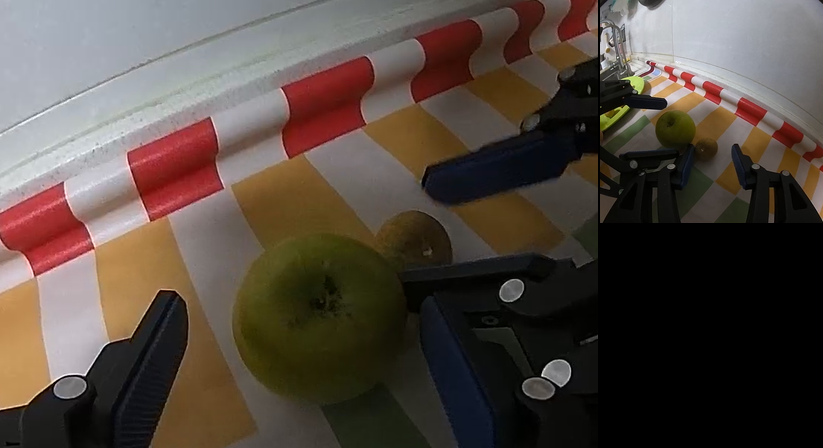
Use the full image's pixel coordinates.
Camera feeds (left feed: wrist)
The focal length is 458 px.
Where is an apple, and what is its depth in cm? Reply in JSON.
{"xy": [320, 317], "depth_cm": 11.1}
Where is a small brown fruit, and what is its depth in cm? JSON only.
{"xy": [413, 240], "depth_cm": 14.5}
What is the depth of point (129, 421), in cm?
7.4
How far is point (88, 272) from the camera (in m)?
0.182
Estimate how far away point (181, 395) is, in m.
0.138
